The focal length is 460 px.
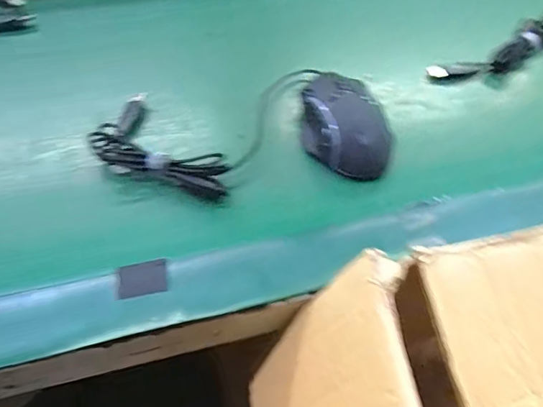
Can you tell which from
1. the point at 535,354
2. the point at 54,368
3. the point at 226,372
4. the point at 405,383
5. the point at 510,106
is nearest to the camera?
the point at 405,383

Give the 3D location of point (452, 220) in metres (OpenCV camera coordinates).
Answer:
(0.144, 0.013, 0.356)

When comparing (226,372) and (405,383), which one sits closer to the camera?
(405,383)

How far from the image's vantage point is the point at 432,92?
44.7 cm

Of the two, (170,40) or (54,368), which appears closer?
(54,368)

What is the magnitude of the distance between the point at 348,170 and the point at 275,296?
0.423 ft

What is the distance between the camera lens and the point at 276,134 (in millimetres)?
404

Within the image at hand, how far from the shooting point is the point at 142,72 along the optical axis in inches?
21.40

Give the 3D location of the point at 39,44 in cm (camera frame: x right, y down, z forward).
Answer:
(-25.2, -17.4, 50.9)

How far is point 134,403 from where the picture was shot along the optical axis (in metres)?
0.498

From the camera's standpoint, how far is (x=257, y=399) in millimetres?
358

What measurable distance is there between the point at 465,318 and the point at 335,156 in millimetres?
169

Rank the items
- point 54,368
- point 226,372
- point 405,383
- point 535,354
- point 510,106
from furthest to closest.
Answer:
point 226,372
point 510,106
point 54,368
point 535,354
point 405,383

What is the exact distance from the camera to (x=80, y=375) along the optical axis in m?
0.327

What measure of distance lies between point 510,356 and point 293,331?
0.477ft

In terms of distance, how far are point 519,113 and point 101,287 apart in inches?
16.27

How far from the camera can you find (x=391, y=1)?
0.574m

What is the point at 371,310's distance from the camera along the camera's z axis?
0.850 feet

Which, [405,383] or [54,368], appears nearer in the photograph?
[405,383]

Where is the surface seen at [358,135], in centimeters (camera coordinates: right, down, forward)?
(7.2, -5.6, 37.3)

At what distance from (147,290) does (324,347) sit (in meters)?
0.127

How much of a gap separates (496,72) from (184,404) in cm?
48.5

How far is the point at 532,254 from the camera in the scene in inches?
10.94
